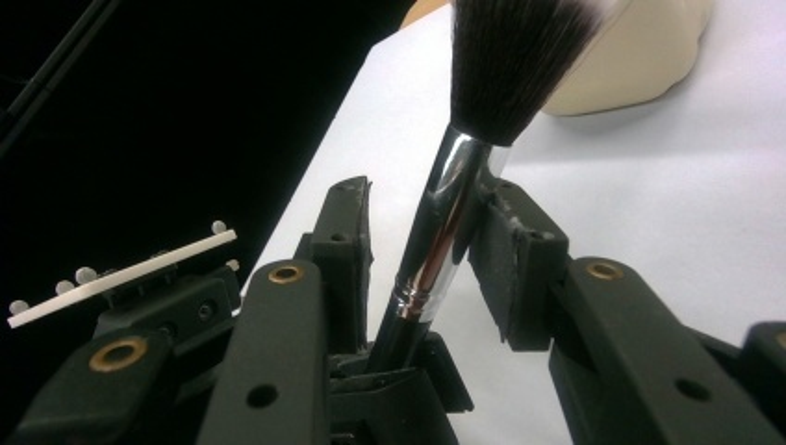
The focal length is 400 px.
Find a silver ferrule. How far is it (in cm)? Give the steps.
Pixel: (469, 160)
Edges: (408, 319), (477, 140)
Span in pixels = sqrt((477 - 408)**2 + (319 - 140)**2) = 192 px
Real span ~ 4.4 cm
Distance = focal length * real span / span in pixels = 400 * 4.4 / 192 = 9.2 cm
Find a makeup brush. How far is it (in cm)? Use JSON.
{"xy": [521, 39], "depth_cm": 6.7}
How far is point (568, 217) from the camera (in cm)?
20.4
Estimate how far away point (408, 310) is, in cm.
9.5
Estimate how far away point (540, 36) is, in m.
0.065
